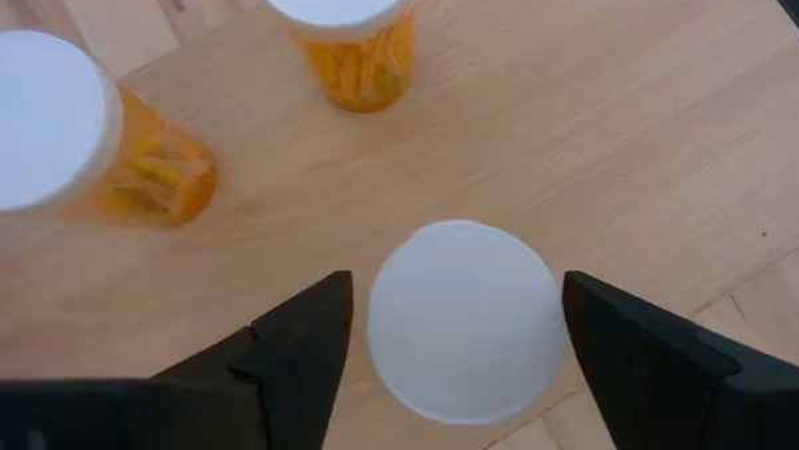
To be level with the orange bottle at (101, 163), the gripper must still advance 0.008 metres.
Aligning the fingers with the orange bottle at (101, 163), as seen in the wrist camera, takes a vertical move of 0.030 metres up.
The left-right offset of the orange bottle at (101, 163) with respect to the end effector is 0.090 metres to the left.
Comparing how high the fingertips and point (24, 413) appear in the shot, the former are higher.
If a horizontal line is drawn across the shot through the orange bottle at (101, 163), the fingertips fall below it.
